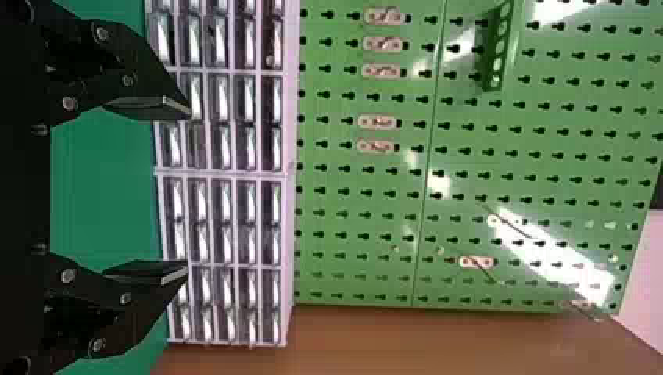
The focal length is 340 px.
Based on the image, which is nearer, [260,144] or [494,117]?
[260,144]

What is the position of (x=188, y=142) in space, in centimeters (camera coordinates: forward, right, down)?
(61.0, -26.2, -8.7)

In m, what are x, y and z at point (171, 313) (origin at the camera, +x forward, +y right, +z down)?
(0.692, -0.335, 0.254)

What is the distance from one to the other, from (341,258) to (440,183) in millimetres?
301

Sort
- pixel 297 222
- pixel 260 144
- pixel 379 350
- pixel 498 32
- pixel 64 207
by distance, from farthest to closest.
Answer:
pixel 297 222, pixel 379 350, pixel 498 32, pixel 260 144, pixel 64 207

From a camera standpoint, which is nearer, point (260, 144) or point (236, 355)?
point (260, 144)

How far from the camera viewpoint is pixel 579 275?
0.849m

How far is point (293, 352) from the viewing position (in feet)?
2.372

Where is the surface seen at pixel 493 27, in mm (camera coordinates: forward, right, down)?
(702, 336, -343)

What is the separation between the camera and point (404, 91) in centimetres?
74.6

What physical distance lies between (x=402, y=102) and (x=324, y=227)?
345mm

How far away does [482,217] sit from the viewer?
815 mm

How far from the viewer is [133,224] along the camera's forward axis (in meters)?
0.561

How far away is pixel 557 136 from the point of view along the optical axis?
76.5 cm

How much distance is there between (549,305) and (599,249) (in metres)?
0.187

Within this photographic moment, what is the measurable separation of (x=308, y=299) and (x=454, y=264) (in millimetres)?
379

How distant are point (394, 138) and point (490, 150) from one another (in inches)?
8.90

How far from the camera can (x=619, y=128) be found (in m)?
0.758

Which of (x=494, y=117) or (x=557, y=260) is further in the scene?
(x=557, y=260)

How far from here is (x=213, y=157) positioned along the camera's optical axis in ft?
2.018

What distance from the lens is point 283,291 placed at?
674mm

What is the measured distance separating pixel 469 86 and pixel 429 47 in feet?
0.408

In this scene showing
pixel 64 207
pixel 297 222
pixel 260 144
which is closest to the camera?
pixel 64 207
